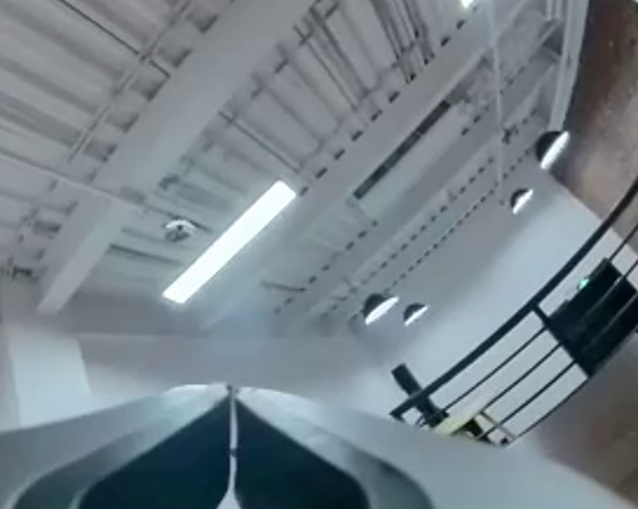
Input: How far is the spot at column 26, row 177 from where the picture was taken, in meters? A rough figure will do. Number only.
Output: 1.6
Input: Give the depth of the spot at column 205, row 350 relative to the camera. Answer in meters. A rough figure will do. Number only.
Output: 3.7
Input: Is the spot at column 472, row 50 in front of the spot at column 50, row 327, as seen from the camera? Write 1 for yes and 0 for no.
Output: 0
